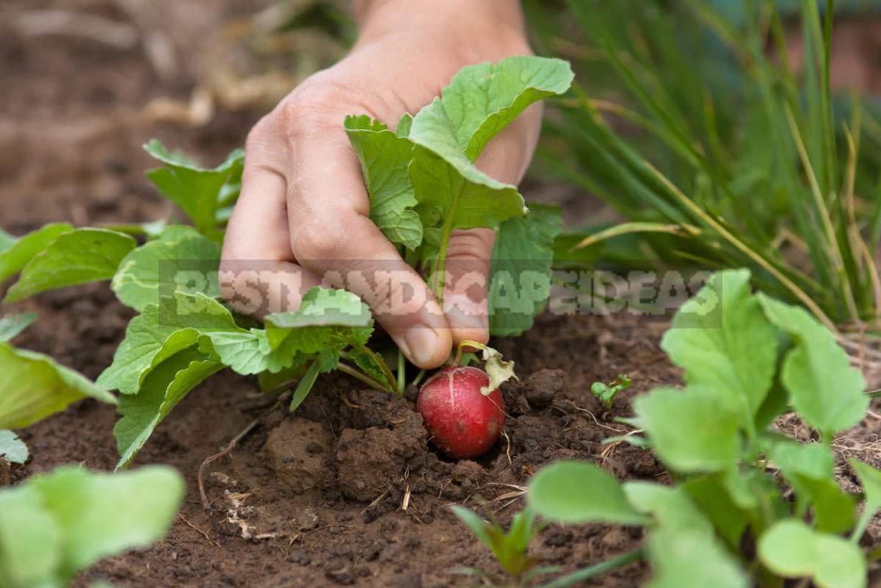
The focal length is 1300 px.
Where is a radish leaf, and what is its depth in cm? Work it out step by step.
Position in the image: (726, 340)
Edges: (706, 284), (750, 418)
Apparent size = sqrt((750 - 706)^2 + (418 - 284)^2) = 141 px
Real size: about 3.2 cm
Distance from the camera = focal length * real size / apparent size = 1300 * 3.2 / 141 = 29.5 cm
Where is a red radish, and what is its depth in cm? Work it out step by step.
Position in the image: (461, 411)
Edges: (442, 370), (479, 454)
Apparent size = sqrt((479 - 442)^2 + (454 - 370)^2) = 92 px
Real size: about 2.5 cm
Distance from the camera = focal length * real size / apparent size = 1300 * 2.5 / 92 = 35.3 cm
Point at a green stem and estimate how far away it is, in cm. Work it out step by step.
Position in the image: (444, 246)
Edges: (437, 303), (459, 184)
Apparent size = sqrt((459 - 437)^2 + (303 - 184)^2) = 121 px
Real size: about 3.4 cm
Distance from the camera = focal length * real size / apparent size = 1300 * 3.4 / 121 = 36.5 cm
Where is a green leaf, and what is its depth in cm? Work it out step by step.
Position in the image: (299, 333)
Edges: (220, 358), (370, 314)
Apparent size = sqrt((370 - 220)^2 + (358 - 314)^2) = 156 px
Real size: about 4.0 cm
Distance from the camera = focal length * real size / apparent size = 1300 * 4.0 / 156 = 33.3 cm
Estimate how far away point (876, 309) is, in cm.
43.0
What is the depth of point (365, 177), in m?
0.36
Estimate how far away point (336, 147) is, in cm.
36.7
